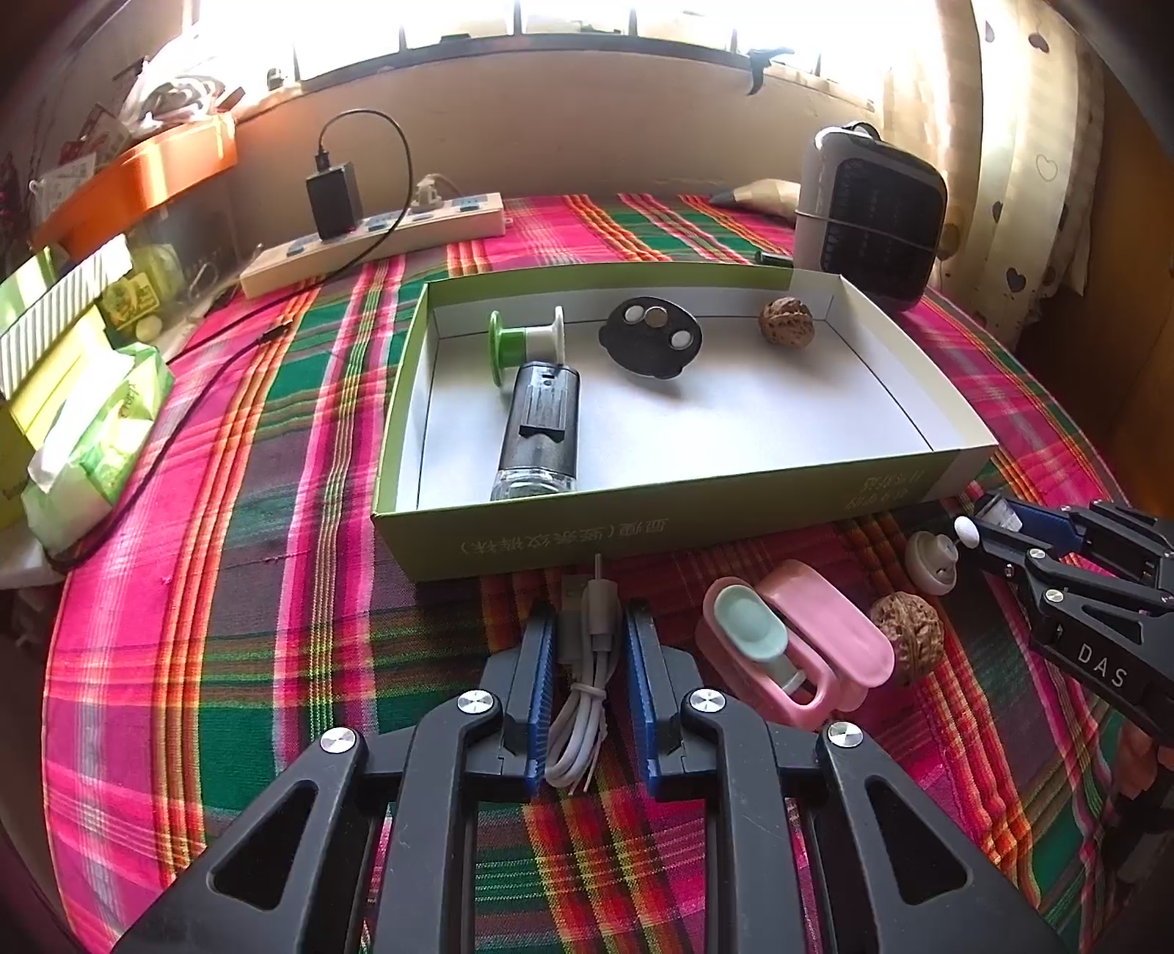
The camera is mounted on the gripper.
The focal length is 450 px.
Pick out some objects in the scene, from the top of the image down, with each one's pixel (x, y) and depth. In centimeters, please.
black power adapter: [335, 202]; 28.5 cm
white power strip: [482, 216]; 31.8 cm
black oval plastic object: [645, 335]; 19.2 cm
green white spool: [508, 347]; 17.7 cm
green cardboard box: [802, 402]; 19.4 cm
black transparent flashlight: [538, 453]; 13.8 cm
pink plastic case: [841, 654]; 9.8 cm

